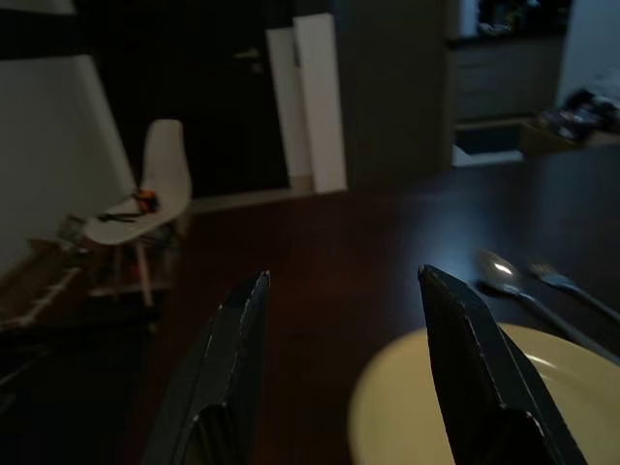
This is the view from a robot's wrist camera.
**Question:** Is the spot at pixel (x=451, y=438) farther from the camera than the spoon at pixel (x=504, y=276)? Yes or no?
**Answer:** no

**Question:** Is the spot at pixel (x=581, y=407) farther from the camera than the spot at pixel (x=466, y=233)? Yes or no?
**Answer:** no

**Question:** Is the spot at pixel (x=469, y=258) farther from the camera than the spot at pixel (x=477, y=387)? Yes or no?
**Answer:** yes

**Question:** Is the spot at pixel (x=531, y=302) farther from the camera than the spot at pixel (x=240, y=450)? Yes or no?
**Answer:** yes

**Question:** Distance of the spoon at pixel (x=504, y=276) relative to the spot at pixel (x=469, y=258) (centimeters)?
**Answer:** 4.5 cm

